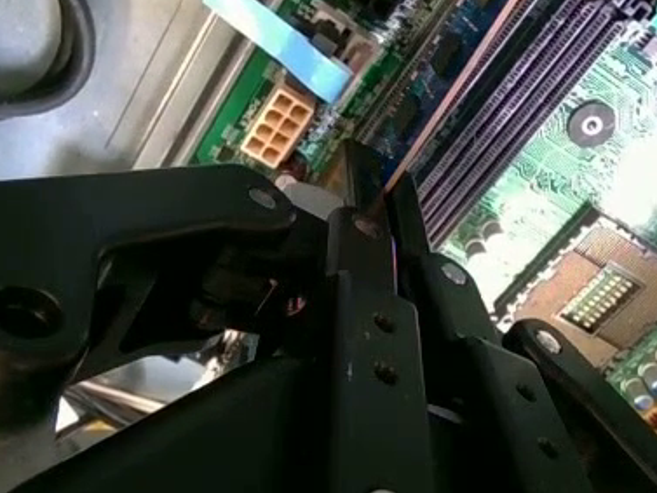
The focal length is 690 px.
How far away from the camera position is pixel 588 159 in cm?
17.5

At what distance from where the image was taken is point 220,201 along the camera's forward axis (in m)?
0.11

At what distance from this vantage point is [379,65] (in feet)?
0.53

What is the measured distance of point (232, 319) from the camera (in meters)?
0.11

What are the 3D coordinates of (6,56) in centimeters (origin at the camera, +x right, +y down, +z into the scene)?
(-8.5, -5.0, 17.9)

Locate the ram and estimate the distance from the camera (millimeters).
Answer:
[455, 84], 152 millimeters

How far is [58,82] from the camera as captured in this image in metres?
0.18

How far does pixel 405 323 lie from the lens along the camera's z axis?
0.324 ft

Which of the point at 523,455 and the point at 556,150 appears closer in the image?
the point at 523,455

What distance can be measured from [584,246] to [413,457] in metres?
0.13

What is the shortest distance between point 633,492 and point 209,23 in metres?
0.14

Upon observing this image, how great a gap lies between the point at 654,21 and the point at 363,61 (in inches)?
2.71

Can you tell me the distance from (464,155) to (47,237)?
0.368 ft

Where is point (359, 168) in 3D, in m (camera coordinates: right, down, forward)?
(0.007, -0.018, 0.153)

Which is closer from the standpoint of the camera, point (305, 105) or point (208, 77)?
point (305, 105)

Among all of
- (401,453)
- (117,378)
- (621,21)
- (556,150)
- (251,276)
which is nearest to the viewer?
(401,453)

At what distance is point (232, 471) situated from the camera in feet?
0.23

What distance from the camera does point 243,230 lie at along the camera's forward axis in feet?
0.35
